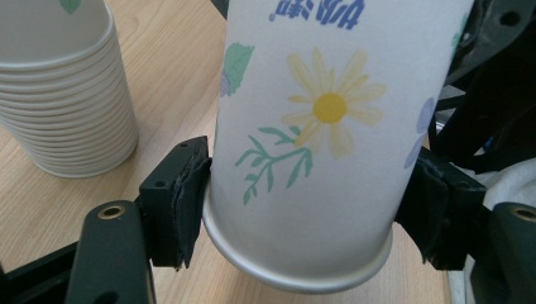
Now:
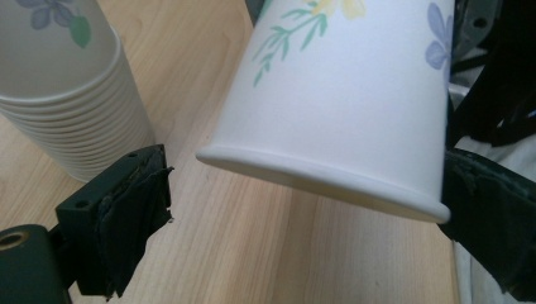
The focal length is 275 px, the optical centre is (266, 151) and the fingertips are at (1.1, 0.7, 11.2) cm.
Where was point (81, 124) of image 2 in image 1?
[58, 102]
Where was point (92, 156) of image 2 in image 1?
[66, 143]
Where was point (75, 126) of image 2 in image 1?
[51, 103]
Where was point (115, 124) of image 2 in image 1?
[97, 109]
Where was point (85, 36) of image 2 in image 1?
[74, 2]
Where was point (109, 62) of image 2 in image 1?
[98, 37]
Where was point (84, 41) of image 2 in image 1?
[72, 7]
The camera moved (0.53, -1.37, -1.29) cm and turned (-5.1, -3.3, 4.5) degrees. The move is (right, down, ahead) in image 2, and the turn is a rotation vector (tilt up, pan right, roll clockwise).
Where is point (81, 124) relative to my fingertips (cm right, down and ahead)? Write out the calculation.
In image 1: (58, 102)
Lens distortion: small
Without the rotation = (58, 102) rotated by (5.1, 3.3, -4.5) degrees = (75, 94)
Shift in y = 94 - 124 = -30 px
Pixels from centre = 94 - 151 = -57 px
Depth = (focal length · move down - pixels from centre · move ahead) / shift = (275 · (-1.37) - (-57) · (-1.29)) / (-30) = (-376.75 - 73.53) / (-30) = -450.28 / (-30) = 15.0 cm
Right of the camera = (x - centre x) · depth / focal length = (81 - 266) · 15.0 / 275 = -10.1 cm
Down from the camera = (y - centre y) · depth / focal length = (124 - 151) · 15.0 / 275 = -1.5 cm
Offset = (right, down, depth) - fingertips = (-10.1, -1.5, 15.0) - (1.1, 0.7, 11.2) = (-11.2, -2.2, 3.8) cm
Would closing now pinch that exact spot? no
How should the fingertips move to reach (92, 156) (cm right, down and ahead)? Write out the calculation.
In image 1: (66, 143)
Lens distortion: small
Without the rotation = (66, 143) rotated by (5.1, 3.3, -4.5) degrees = (88, 134)
Shift in y = 134 - 156 = -22 px
Pixels from centre = 134 - 151 = -17 px
Depth = (focal length · move down - pixels from centre · move ahead) / shift = (275 · (-1.37) - (-17) · (-1.29)) / (-22) = (-376.75 - 21.93) / (-22) = -398.68 / (-22) = 18.1 cm
Right of the camera ≈ -11.6 cm
Down from the camera ≈ 0.3 cm
Offset = (right, down, depth) - fingertips = (-11.6, 0.3, 18.1) - (1.1, 0.7, 11.2) = (-12.7, -0.4, 6.9) cm
Would closing now pinch that exact spot? no
